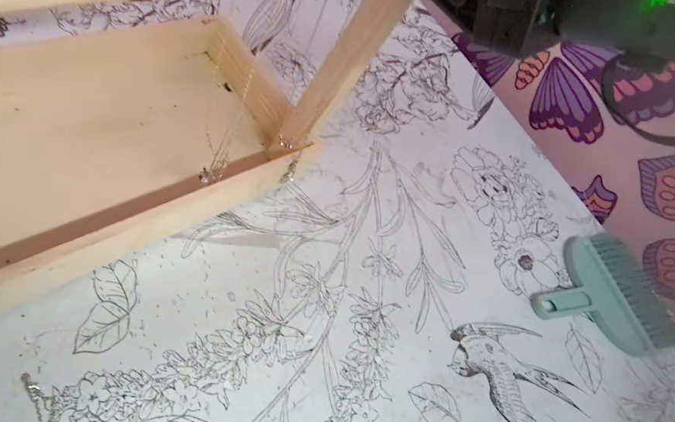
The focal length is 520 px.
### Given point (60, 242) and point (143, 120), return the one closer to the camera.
Point (60, 242).

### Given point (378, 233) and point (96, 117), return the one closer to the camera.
Point (96, 117).

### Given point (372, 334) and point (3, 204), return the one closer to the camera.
Point (3, 204).

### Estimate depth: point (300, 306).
About 383 millimeters.

